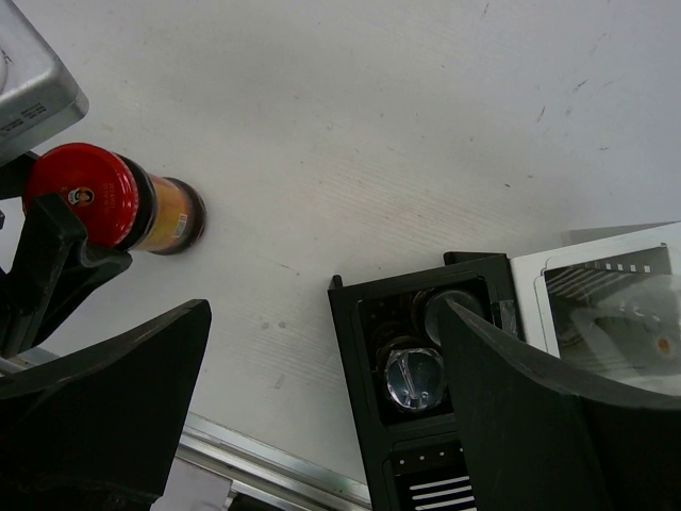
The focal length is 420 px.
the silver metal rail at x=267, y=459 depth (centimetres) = 38.1
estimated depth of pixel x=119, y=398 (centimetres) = 8.9
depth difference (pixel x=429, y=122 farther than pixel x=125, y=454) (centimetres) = 27.5
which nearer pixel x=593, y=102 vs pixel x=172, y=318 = pixel x=172, y=318
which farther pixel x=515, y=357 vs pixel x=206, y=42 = pixel x=206, y=42
